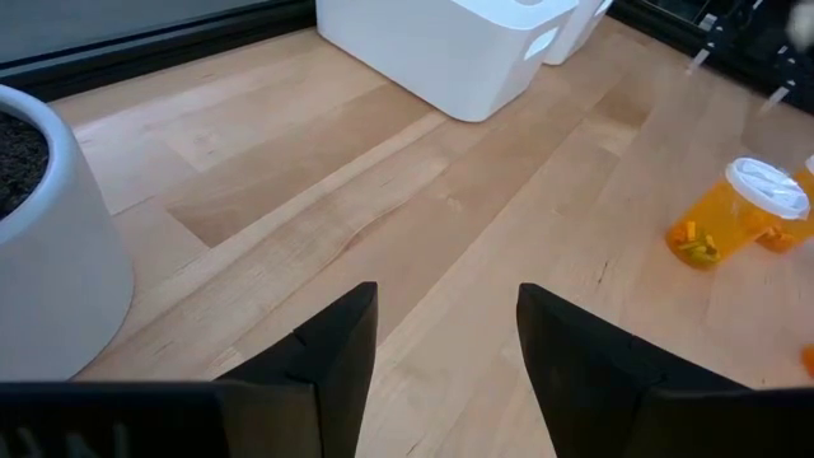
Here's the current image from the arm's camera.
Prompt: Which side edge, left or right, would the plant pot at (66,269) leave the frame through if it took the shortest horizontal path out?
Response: left

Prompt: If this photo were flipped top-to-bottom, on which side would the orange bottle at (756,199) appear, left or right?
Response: right

